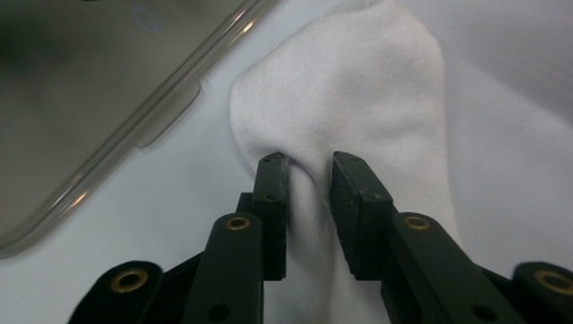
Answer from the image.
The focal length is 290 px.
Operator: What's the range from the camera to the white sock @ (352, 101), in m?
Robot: 0.10 m
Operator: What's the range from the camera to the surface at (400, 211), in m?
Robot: 0.09 m
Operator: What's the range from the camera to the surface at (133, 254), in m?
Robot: 0.13 m
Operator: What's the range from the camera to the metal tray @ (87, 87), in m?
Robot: 0.16 m
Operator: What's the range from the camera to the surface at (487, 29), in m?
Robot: 0.12 m
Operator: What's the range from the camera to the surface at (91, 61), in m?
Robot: 0.16 m
